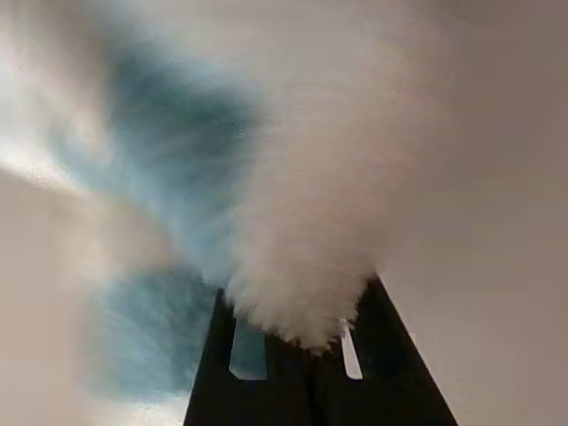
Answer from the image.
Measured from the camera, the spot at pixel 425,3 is 15.1 centimeters away.
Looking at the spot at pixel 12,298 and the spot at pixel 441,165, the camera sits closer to the spot at pixel 441,165.
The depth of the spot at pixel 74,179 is 18.8 centimeters.
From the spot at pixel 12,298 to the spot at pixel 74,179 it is 6.7 centimeters.
